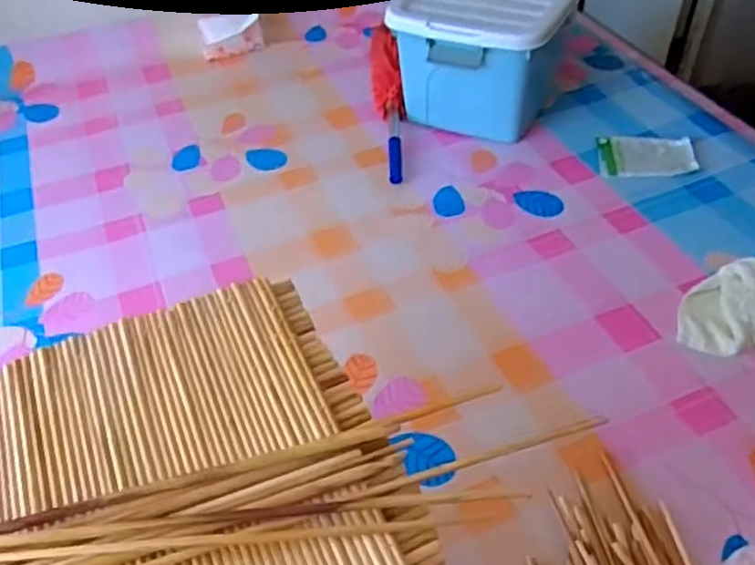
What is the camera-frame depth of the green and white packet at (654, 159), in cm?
127.3
